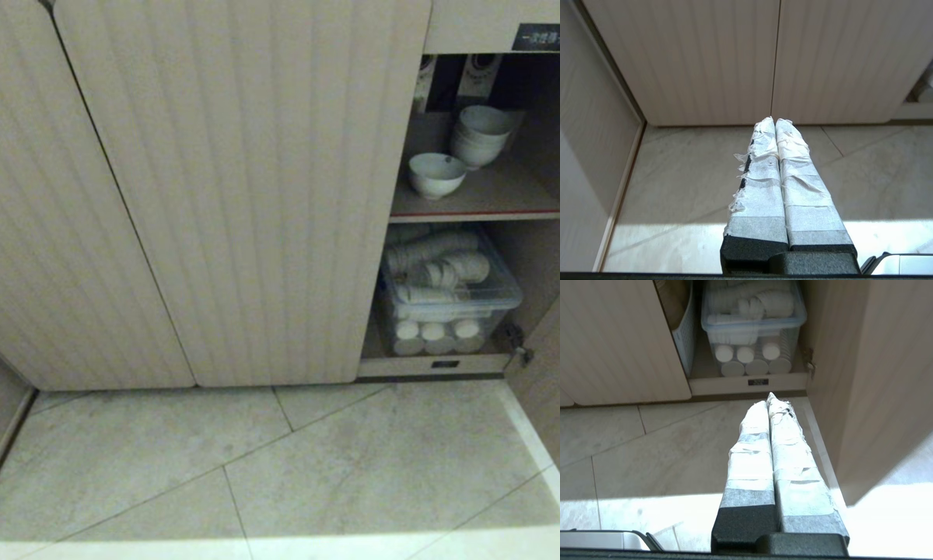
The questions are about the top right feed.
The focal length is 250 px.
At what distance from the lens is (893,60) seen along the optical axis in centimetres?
68.1

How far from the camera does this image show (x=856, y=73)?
72.0 cm

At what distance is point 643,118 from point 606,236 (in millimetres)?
430

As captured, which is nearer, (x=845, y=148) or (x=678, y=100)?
(x=678, y=100)

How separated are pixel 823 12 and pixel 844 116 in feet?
1.336

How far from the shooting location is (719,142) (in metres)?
0.935

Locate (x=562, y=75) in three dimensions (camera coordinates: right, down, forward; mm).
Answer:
(-409, -144, 573)

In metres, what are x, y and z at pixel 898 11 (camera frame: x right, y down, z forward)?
(0.351, -0.295, 0.571)

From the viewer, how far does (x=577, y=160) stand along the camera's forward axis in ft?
2.018

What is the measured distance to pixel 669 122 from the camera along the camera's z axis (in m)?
0.908

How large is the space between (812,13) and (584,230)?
76.3 cm

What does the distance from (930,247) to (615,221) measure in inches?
36.51

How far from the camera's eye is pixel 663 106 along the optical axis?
0.838 metres

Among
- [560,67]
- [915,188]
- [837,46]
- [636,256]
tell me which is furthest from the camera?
[915,188]

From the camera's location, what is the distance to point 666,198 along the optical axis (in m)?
0.806

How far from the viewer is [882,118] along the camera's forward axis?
88.8 centimetres

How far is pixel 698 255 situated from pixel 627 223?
241 mm

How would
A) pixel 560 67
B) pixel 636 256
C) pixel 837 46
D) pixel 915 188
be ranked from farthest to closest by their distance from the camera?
pixel 915 188 > pixel 636 256 > pixel 837 46 > pixel 560 67

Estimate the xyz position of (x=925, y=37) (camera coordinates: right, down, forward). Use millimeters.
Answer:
(453, -258, 623)

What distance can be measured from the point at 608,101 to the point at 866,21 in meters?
0.726

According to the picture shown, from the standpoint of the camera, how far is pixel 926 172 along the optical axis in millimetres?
834

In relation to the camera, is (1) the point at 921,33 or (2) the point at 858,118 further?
(2) the point at 858,118
